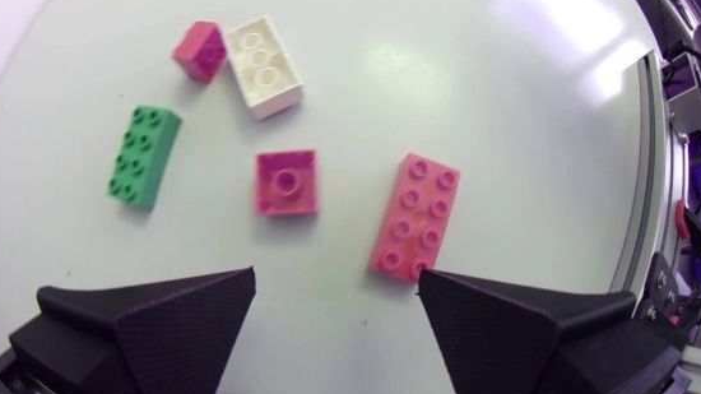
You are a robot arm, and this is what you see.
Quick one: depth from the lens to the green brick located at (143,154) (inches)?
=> 5.9 in
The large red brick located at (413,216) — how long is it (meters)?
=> 0.064 m
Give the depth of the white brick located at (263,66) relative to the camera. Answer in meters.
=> 0.152 m
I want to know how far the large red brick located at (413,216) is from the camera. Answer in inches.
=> 5.5 in
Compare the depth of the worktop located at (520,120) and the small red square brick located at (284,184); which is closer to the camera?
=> the small red square brick
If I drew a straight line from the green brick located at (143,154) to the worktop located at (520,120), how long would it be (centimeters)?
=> 25.0 cm
